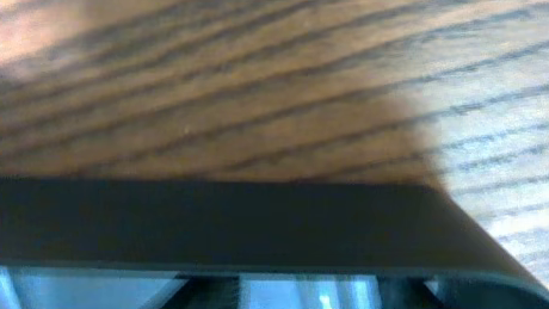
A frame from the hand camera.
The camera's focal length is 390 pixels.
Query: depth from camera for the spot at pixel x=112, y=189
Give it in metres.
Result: 0.104 m
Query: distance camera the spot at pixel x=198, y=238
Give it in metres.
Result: 0.077 m
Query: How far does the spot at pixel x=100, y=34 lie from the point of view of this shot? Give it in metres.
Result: 0.094 m
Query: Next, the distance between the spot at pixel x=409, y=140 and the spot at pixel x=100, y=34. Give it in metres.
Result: 0.079 m
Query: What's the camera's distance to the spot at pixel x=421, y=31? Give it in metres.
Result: 0.087 m
